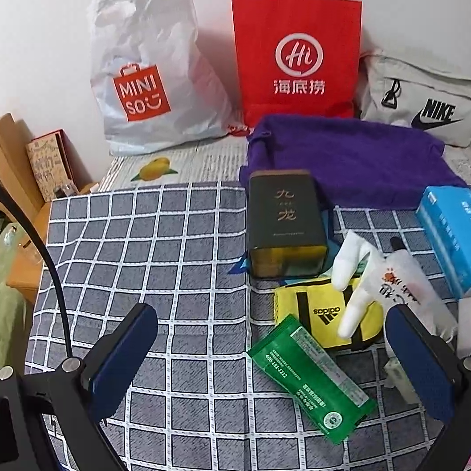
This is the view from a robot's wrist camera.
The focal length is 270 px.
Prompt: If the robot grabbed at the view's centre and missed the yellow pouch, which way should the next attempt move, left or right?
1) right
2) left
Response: 1

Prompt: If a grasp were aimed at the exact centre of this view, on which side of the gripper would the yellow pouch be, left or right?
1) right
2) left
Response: 1

